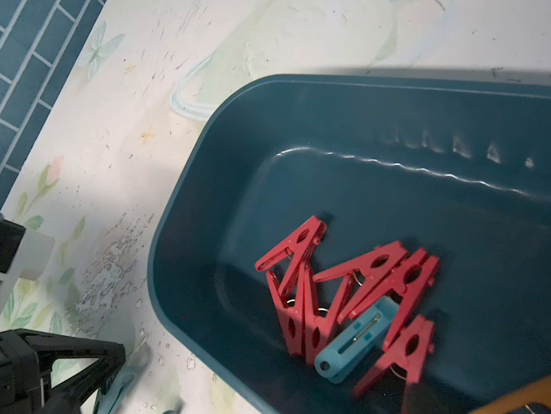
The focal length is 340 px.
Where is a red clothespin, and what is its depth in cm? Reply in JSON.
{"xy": [297, 246], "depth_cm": 23.3}
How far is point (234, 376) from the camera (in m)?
0.171
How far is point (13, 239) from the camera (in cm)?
21.6
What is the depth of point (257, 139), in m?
0.264
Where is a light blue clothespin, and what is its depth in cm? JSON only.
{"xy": [364, 332], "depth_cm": 18.8}
